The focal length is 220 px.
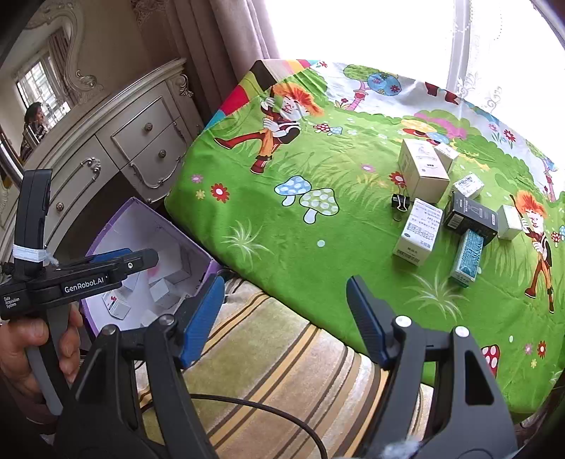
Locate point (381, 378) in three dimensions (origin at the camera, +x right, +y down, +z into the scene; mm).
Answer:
(86, 144, 143)

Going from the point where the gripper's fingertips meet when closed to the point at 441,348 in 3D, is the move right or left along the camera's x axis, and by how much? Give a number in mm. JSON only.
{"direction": "right", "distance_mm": 59}

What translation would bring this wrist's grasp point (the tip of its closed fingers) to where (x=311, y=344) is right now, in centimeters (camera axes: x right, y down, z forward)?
(2.1, 7.6, 4.2)

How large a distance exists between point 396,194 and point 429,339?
0.800 feet

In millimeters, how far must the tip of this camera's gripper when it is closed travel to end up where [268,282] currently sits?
126

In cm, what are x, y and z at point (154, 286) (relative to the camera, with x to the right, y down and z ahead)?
(-24.3, 12.4, 33.5)

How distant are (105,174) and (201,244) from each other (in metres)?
0.478

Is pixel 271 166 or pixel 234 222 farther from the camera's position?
pixel 271 166

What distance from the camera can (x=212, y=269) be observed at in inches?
10.42

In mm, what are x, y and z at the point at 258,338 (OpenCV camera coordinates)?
(-24, 105, 169)

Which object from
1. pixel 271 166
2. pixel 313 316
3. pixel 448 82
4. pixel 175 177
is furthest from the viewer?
pixel 175 177

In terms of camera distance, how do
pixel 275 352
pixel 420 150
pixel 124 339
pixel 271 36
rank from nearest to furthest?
1. pixel 124 339
2. pixel 275 352
3. pixel 420 150
4. pixel 271 36

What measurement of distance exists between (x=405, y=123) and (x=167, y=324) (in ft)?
1.772

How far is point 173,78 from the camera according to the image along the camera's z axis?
523 millimetres

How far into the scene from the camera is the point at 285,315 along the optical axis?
0.200 metres

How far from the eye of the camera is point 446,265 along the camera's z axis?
218 mm

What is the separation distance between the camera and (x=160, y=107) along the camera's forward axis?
539 millimetres

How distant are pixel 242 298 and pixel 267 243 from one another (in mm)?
83

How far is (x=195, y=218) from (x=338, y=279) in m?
0.222

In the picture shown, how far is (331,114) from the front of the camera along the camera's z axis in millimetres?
452

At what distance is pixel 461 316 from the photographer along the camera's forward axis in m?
0.177

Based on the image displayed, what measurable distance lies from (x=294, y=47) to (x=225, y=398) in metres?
0.859

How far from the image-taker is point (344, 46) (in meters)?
0.505

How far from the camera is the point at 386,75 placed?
0.470 m

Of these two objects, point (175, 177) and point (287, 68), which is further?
point (175, 177)

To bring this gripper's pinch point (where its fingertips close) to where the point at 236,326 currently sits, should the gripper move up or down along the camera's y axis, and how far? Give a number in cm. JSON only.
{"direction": "down", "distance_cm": 6.2}
